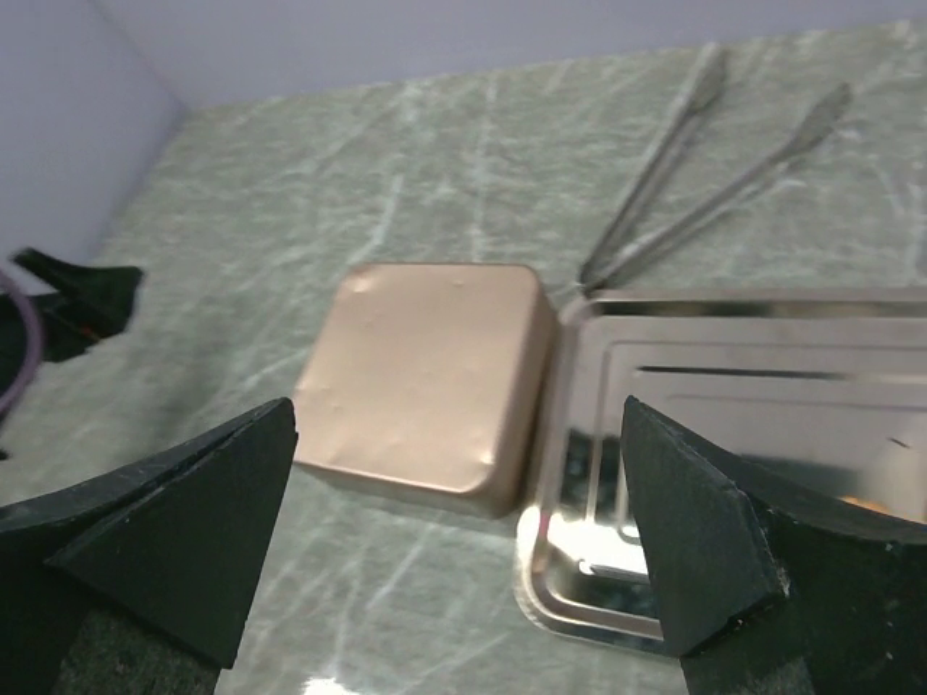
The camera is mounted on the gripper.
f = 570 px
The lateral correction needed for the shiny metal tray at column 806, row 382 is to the right.
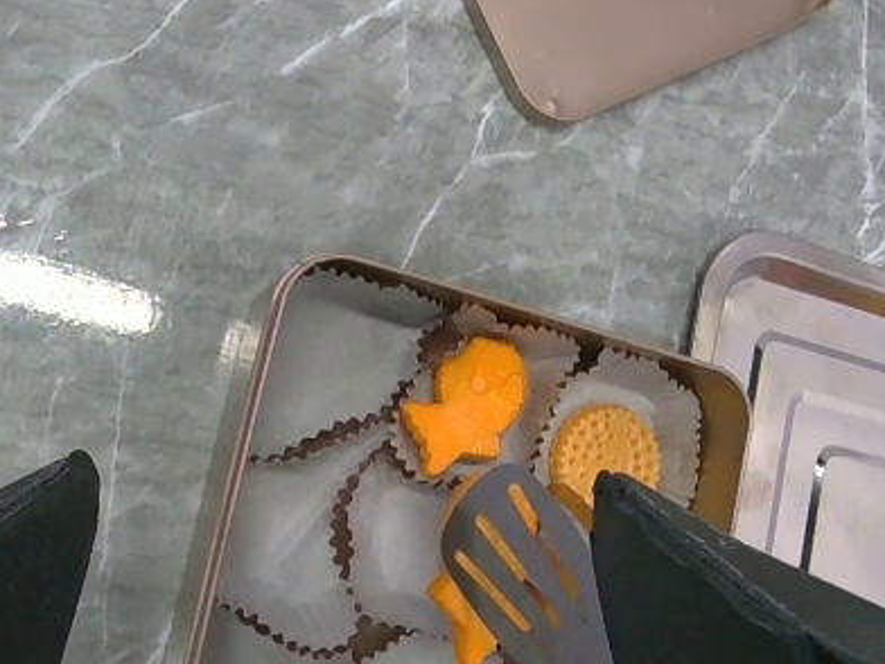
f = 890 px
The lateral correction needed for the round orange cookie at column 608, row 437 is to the right.
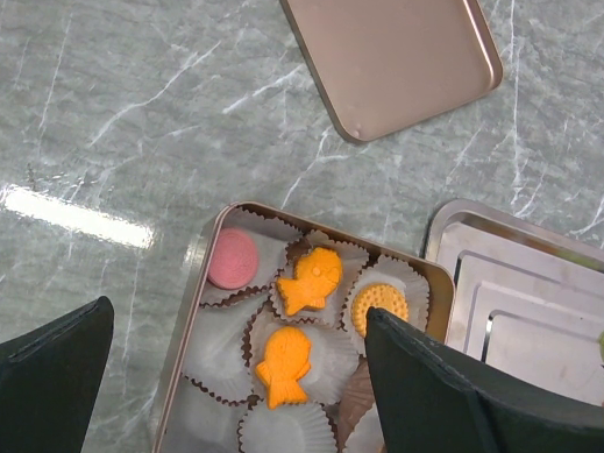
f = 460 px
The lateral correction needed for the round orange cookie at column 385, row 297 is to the right.
